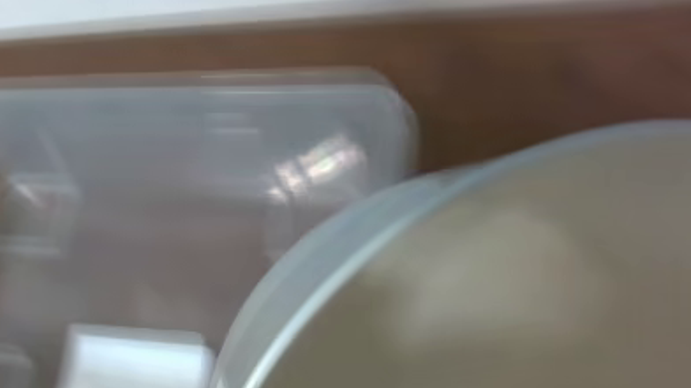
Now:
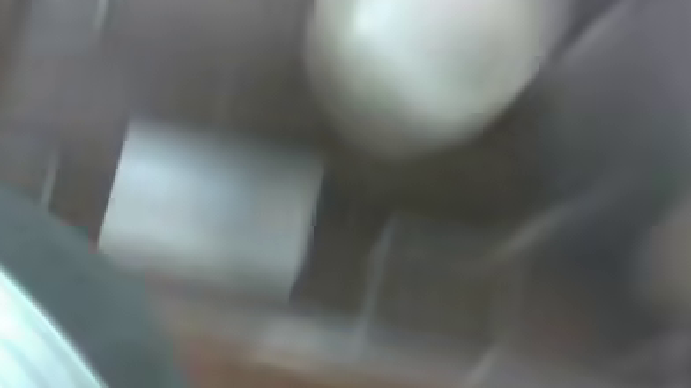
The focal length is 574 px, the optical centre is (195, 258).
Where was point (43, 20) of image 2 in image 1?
[24, 222]
